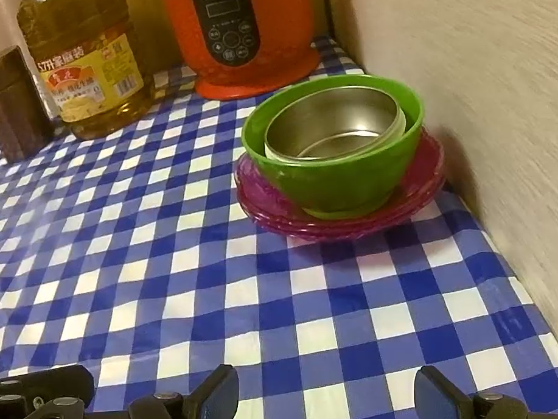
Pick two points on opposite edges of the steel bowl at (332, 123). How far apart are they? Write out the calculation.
True size ≈ 12.3 cm
Endpoints: (265, 142), (399, 106)
Apparent size = √((399 − 265)² + (142 − 106)²) = 139 px
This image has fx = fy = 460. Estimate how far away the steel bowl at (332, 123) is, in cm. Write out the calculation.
Distance from the camera = focal length × true size / apparent size = 460 × 12.3 / 139 = 40.7 cm
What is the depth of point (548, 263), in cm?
31.2
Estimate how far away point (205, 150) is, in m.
0.58
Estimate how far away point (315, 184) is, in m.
0.35
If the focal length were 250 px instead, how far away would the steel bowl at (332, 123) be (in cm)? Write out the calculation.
Distance from the camera = focal length × true size / apparent size = 250 × 12.3 / 139 = 22.1 cm
